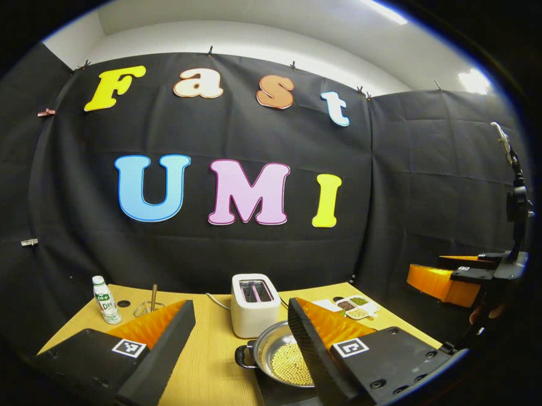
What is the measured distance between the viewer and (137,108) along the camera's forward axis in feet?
2.104

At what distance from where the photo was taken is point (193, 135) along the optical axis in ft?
2.468

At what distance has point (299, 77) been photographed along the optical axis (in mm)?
927

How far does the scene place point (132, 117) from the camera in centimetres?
63.9

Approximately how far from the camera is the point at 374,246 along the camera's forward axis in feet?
3.644

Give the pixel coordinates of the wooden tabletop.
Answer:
[211,380]

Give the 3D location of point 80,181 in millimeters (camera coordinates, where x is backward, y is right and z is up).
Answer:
(-560, -838, 130)

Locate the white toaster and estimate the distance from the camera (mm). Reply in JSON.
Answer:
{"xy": [253, 304], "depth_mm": 440}

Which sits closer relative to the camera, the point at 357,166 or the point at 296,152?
the point at 296,152

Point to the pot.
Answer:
[278, 358]

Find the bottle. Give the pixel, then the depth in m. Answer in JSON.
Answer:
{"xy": [106, 300], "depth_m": 0.340}

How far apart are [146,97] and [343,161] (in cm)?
108.9

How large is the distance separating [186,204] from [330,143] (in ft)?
2.705

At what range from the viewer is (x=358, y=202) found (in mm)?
1097

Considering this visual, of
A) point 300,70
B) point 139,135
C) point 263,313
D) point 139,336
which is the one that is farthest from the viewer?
point 300,70

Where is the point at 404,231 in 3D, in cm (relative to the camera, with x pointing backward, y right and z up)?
(-98.8, 82.9, -17.5)

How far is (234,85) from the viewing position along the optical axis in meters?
0.799

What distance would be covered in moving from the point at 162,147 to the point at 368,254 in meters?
1.341

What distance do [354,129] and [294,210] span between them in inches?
28.36

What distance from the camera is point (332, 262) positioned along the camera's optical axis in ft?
3.482

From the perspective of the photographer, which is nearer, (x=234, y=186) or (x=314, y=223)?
(x=234, y=186)
